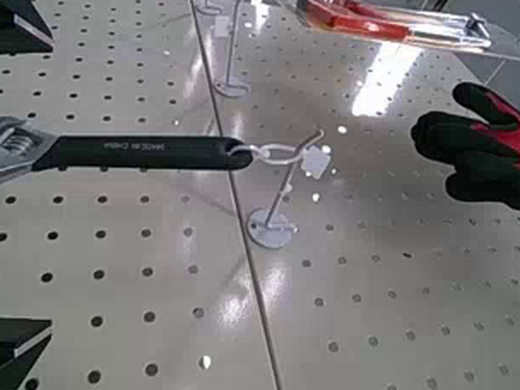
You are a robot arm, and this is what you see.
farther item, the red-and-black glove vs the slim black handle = the red-and-black glove
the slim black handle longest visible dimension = 9.9 centimeters
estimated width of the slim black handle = 1.5 centimeters
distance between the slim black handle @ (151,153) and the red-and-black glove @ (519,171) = 21.7 centimeters
